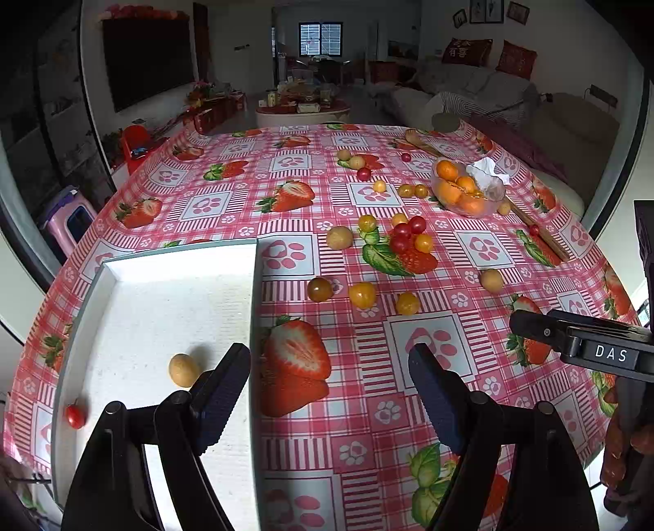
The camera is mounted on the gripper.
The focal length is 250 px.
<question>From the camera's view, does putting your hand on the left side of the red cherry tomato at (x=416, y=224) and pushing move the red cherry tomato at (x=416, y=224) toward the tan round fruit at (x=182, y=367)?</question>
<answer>no</answer>
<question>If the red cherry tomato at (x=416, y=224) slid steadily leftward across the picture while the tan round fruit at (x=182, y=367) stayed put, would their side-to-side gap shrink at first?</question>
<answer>yes</answer>
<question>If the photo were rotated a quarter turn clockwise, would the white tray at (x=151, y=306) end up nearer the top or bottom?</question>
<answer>top</answer>
